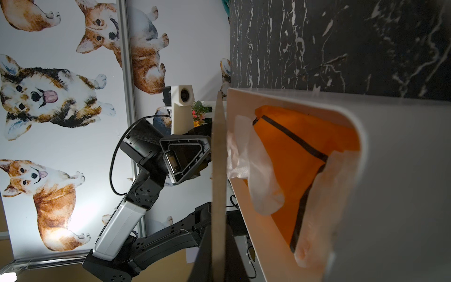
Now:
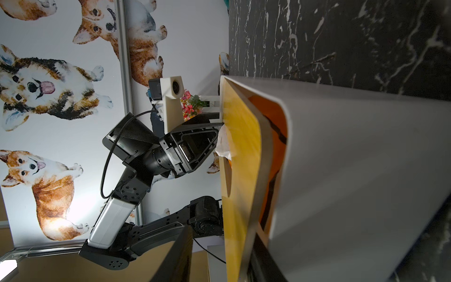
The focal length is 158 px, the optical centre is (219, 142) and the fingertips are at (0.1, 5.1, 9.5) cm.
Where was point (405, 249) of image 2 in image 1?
out of view
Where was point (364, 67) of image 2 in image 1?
[380, 67]
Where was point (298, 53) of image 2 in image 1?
[305, 56]
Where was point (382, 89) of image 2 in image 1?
[401, 88]
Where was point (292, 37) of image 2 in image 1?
[299, 41]
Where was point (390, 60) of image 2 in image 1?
[409, 59]
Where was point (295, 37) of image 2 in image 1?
[301, 40]
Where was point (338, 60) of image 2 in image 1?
[350, 61]
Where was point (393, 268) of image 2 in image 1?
out of view
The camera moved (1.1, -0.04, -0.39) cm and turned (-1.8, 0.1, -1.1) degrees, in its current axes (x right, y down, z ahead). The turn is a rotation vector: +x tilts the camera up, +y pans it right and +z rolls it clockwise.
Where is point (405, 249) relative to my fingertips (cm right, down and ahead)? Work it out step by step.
In image 1: out of view, so can't triangulate
Depth ≈ 9.7 cm
Right of the camera ≈ 11.6 cm
Down from the camera ≈ 6.1 cm
Offset = (right, down, depth) − fingertips = (11.6, 6.1, 9.7) − (0.1, 5.1, 9.5) = (11.5, 1.0, 0.2) cm
If I closed now, would that point be between the fingertips? no
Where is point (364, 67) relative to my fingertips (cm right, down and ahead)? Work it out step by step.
In image 1: (380, 67)
Lens distortion: small
Without the rotation = (380, 67) rotated by (1.8, -0.1, 1.1) degrees = (383, 64)
Shift in x = 383 − 364 = 19 px
Pixels from centre = 383 − 219 = 164 px
Depth = (focal length × move right − pixels from centre × move ahead) / shift = (158 × 1.1 − 164 × (-0.39)) / 19 = (173.8 − (-63.96)) / 19 = 237.76 / 19 = 12.5 cm
Right of the camera ≈ 11.6 cm
Down from the camera ≈ -5.6 cm
Offset = (right, down, depth) − fingertips = (11.6, -5.6, 12.5) − (0.1, 5.1, 9.5) = (11.5, -10.7, 3.0) cm
If I closed now, would that point be between the fingertips? no
